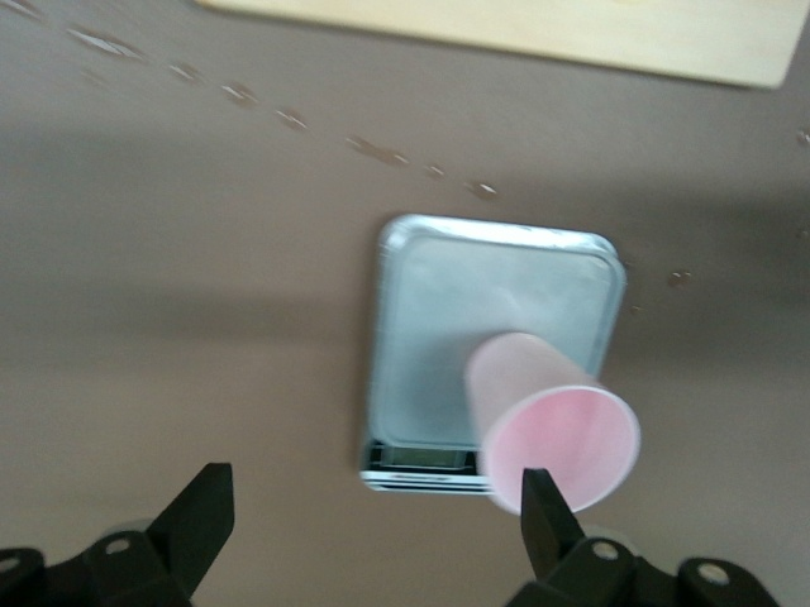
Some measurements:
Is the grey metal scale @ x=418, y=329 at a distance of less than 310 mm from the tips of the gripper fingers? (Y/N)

Y

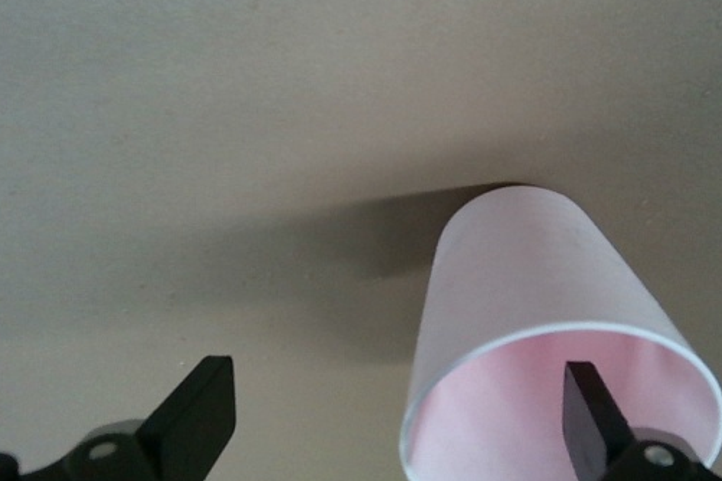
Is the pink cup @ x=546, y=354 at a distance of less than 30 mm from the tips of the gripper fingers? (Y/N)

N

